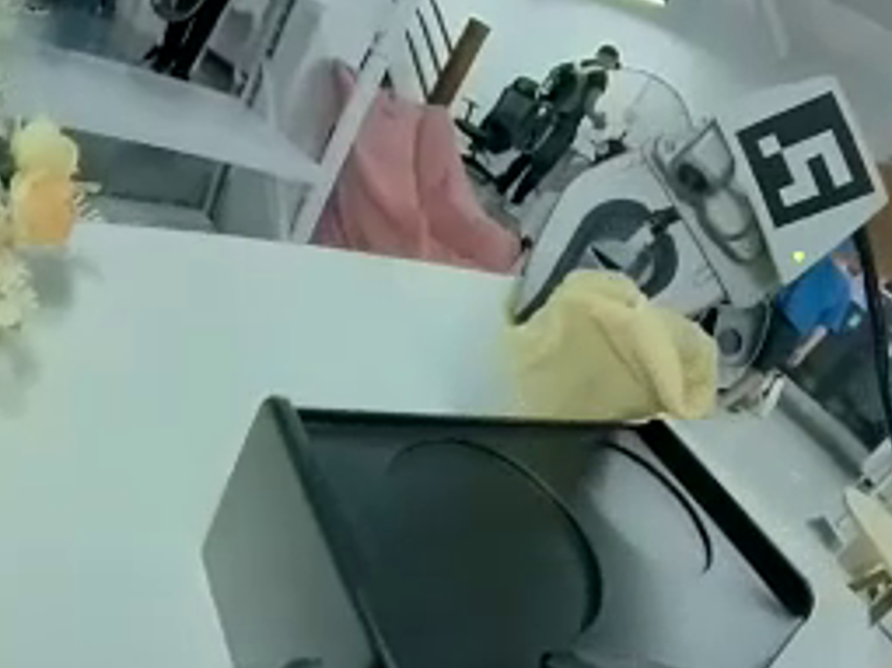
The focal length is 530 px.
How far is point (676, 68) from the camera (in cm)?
376.5
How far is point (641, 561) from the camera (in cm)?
15.2
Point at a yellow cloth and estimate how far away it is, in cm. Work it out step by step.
Pixel: (596, 354)
Endpoints: (508, 346), (711, 346)
Span in pixels = 711 - 508 = 203 px
True span ≈ 10.6 cm
Distance from the camera = focal length × true span / span in pixels = 530 × 10.6 / 203 = 27.7 cm
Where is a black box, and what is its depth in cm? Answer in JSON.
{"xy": [432, 561], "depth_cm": 12.1}
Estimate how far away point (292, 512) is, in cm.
11.8
